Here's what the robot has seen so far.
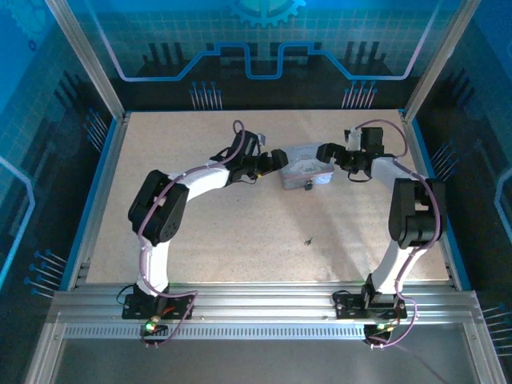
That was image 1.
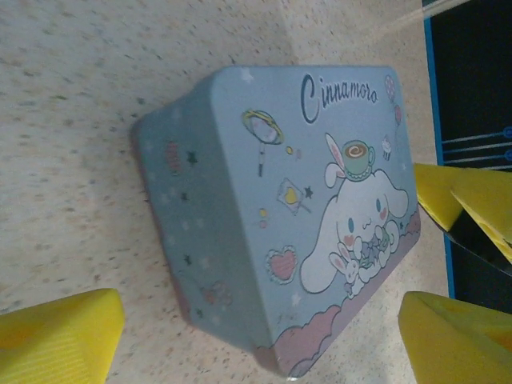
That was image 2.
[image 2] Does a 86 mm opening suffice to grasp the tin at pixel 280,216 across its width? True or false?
false
